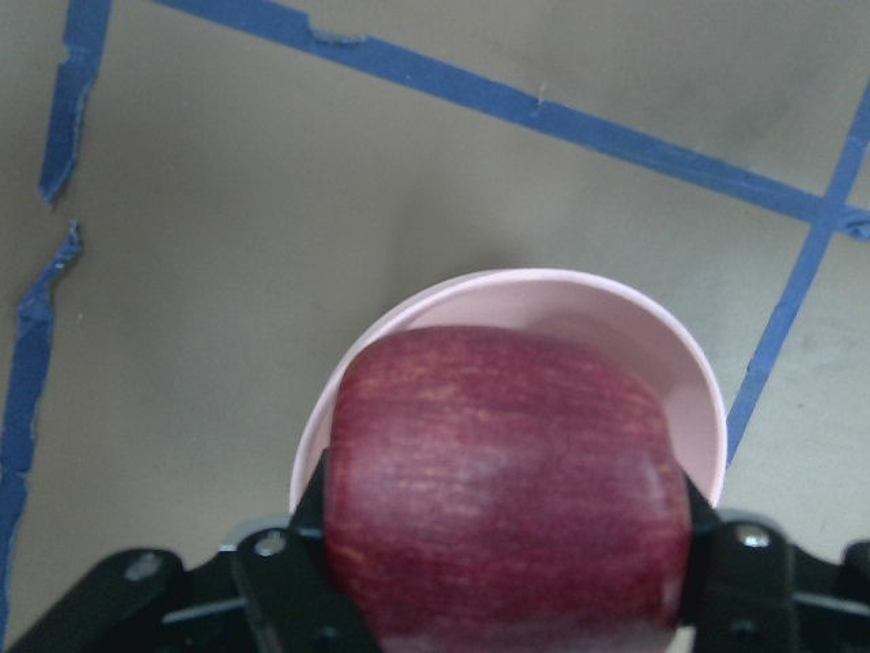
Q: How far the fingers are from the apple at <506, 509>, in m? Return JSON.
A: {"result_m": 0.053}
